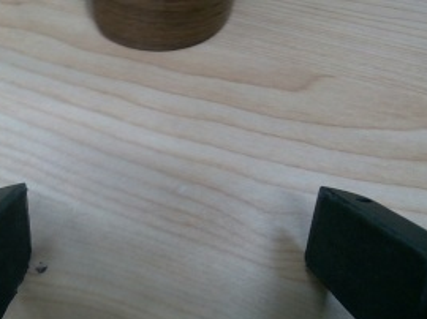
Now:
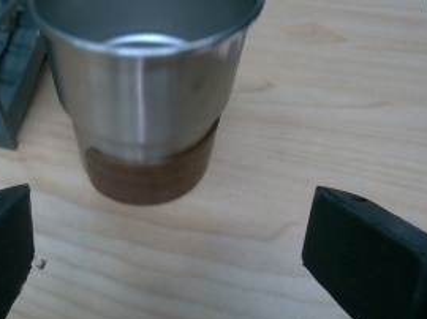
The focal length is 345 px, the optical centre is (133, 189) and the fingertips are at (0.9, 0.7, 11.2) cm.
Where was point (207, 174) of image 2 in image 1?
[229, 25]
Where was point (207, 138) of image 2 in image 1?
out of view
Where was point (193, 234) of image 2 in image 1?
[209, 81]
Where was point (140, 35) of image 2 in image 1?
out of view
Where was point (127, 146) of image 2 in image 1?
out of view
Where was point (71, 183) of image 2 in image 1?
[73, 28]
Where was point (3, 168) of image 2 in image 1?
out of view
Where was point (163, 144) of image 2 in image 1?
out of view
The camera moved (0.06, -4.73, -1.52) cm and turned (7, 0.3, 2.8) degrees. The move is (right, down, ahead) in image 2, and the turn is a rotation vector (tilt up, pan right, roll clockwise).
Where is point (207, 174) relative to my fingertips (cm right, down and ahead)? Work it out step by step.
Same point in image 1: (229, 25)
Lens distortion: small
Without the rotation = (229, 25) rotated by (-7, -0.3, -2.8) degrees = (216, 70)
Disparity in y = 70 - 174 = -104 px
Pixels from centre = 70 - 189 = -119 px
Depth = (focal length · move down - pixels from centre · move ahead) / disparity = (345 · (-4.73) - (-119) · (-1.52)) / (-104) = (-1631.85 - 180.88) / (-104) = -1812.73 / (-104) = 17.4 cm
Right of the camera = (x - centre x) · depth / focal length = (207 - 133) · 17.4 / 345 = 3.7 cm
Down from the camera = (y - centre y) · depth / focal length = (174 - 189) · 17.4 / 345 = -0.8 cm
Offset = (right, down, depth) - fingertips = (3.7, -0.8, 17.4) - (0.9, 0.7, 11.2) = (2.8, -1.5, 6.2) cm
Would closing now pinch that exact spot? no
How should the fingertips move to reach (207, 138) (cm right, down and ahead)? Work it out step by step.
Same point in image 1: out of view, so can't triangulate
Estimated depth ≈ 14.3 cm
Right of the camera = (x - centre x) · depth / focal length = (207 - 133) · 14.3 / 345 = 3.1 cm
Down from the camera = (y - centre y) · depth / focal length = (138 - 189) · 14.3 / 345 = -2.1 cm
Offset = (right, down, depth) - fingertips = (3.1, -2.1, 14.3) - (0.9, 0.7, 11.2) = (2.2, -2.8, 3.1) cm
Would closing now pinch that exact spot? no
